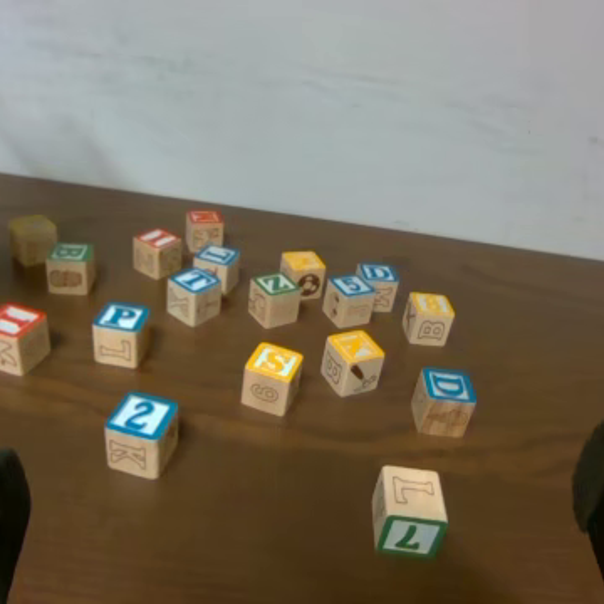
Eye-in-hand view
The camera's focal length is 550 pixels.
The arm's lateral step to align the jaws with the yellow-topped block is 0.016 metres to the left.
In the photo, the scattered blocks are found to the left of the gripper.
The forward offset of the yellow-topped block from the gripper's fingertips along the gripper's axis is 0.212 metres.
